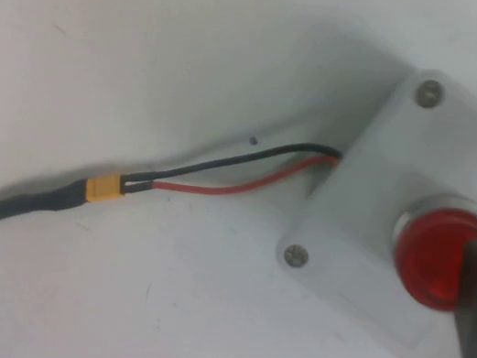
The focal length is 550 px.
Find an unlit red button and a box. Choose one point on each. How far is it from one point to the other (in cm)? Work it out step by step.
Unlit red button: pixel (439, 259), depth: about 14.2 cm
Box: pixel (365, 189), depth: about 15.8 cm
Offset in the image plane: about 2.4 cm
Depth offset = 15.8 - 14.2 = 1.6 cm
Total distance = sqrt(offset in the image plane^2 + depth offset^2) = sqrt(2.4^2 + 1.6^2) = 2.9 cm
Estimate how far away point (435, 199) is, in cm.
15.0
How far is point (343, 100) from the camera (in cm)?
22.3
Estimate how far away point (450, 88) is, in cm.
15.2
